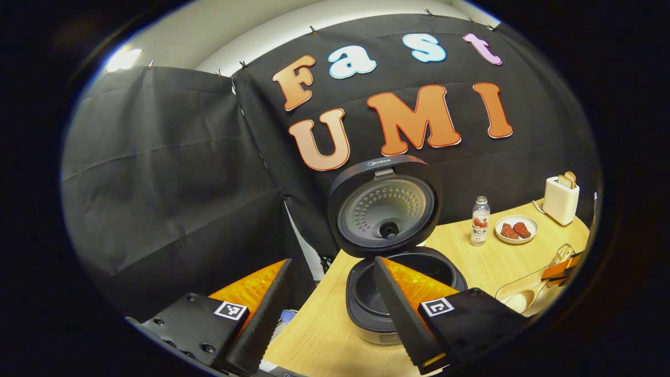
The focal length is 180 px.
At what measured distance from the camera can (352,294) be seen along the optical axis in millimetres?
299

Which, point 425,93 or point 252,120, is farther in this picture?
point 252,120

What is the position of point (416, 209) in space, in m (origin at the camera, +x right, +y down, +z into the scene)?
(0.171, 0.051, 0.350)

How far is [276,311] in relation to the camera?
0.083m

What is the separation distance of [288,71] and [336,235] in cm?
100.2

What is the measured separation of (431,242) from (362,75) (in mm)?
883

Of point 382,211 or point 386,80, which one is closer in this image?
point 382,211

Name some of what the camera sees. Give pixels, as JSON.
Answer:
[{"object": "rice cooker", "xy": [367, 300]}]

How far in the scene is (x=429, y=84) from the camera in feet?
1.897

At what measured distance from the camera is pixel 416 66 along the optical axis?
0.569 metres

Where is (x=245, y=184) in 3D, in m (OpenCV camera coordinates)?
(-0.464, -0.022, 0.853)

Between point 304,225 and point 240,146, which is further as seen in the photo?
point 304,225

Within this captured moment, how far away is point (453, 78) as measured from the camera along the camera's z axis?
0.512 m

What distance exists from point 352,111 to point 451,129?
45.8 cm

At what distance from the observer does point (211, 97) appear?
2.413 feet

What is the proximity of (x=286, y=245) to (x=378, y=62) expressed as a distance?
125.1cm

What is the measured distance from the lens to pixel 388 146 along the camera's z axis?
75.2 cm

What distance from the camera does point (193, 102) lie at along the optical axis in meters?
0.619
